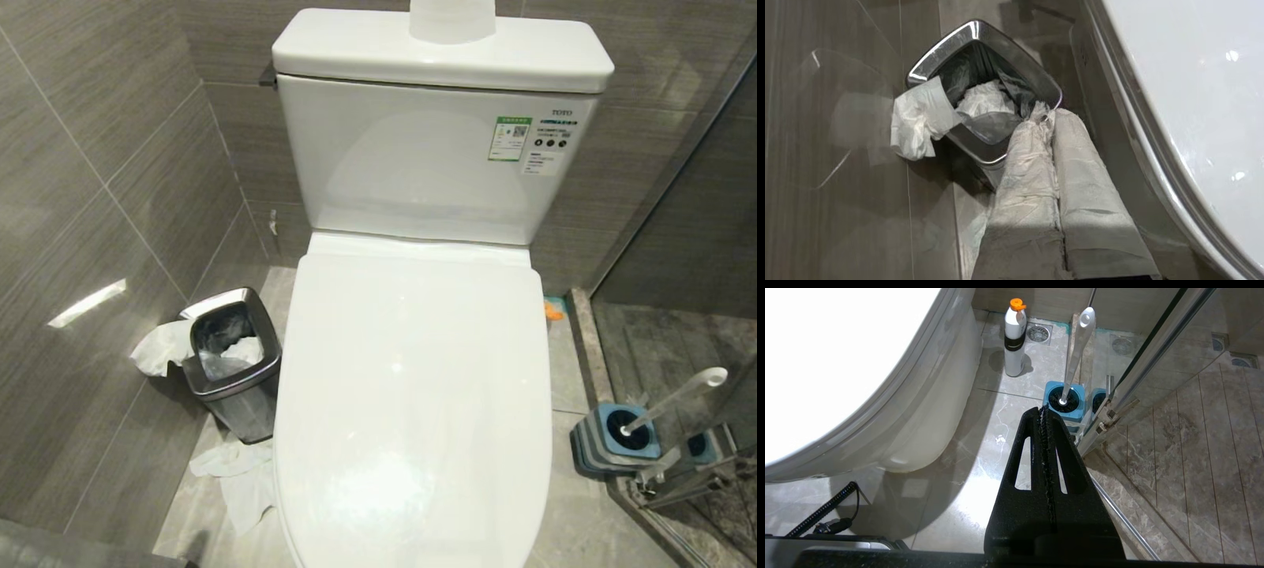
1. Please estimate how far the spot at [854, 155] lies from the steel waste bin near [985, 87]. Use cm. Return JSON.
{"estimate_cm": 37.3}
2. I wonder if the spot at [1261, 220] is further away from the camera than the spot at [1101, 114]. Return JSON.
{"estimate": false}
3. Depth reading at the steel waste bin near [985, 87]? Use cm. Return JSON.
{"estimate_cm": 76.8}
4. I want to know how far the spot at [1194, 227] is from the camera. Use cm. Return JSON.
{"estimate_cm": 40.3}
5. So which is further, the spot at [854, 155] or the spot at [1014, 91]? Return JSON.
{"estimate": "spot at [1014, 91]"}
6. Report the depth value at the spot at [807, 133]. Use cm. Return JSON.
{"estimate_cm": 34.6}
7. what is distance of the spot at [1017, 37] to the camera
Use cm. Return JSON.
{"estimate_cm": 100.2}
